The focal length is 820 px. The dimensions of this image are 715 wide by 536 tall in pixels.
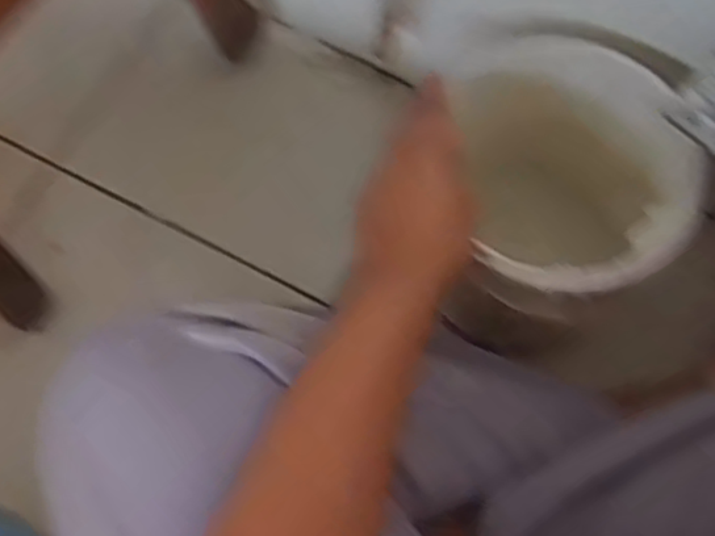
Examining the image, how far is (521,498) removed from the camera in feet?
1.76

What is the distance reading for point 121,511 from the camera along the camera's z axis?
41.8cm

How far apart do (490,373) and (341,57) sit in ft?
1.23

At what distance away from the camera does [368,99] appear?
0.80 meters

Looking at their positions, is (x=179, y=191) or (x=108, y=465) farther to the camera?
(x=179, y=191)

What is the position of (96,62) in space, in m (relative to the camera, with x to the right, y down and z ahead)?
(-0.268, -0.211, 0.824)

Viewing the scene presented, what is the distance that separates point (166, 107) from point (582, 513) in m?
0.56

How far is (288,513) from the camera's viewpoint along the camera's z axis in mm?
384

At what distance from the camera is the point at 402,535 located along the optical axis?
488mm

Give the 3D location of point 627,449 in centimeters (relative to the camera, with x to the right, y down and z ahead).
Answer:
(16.9, 11.5, 53.5)

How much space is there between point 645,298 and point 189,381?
0.40 m

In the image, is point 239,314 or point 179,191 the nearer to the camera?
point 239,314

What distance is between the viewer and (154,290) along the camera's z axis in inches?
28.35

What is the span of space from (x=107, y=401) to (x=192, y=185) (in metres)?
0.46

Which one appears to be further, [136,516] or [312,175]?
[312,175]

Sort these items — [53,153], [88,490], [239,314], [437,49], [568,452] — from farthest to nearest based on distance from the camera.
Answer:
[53,153]
[437,49]
[568,452]
[239,314]
[88,490]

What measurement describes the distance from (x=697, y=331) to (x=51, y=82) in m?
0.65

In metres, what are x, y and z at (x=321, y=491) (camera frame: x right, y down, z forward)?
(-0.018, 0.107, 0.391)

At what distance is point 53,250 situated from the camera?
2.337 feet

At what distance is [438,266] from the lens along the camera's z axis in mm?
455

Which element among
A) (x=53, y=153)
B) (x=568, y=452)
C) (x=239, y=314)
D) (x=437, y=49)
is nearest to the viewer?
(x=239, y=314)

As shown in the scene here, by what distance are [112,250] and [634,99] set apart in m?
0.44

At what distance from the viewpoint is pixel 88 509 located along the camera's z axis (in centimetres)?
41.8
